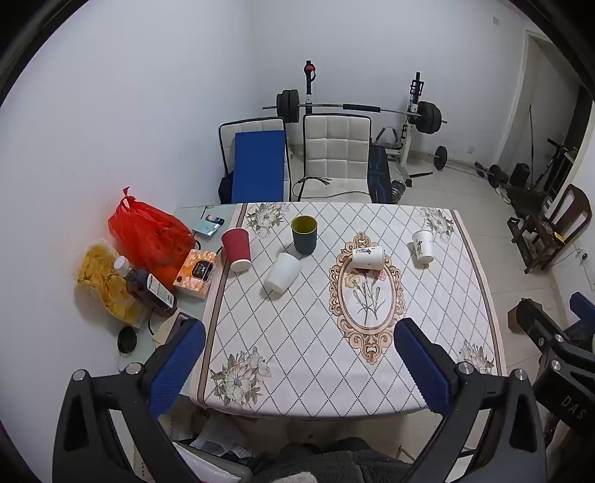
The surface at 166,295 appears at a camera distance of 22.2 in.
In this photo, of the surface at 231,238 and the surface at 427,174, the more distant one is the surface at 427,174.
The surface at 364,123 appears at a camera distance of 44.9 in.
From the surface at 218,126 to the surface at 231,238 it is 36.5 in.
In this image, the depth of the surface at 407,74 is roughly 61.0 in.
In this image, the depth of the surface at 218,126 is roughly 46.2 in.
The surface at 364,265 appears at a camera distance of 24.5 in.
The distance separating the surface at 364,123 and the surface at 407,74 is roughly 50.9 in.
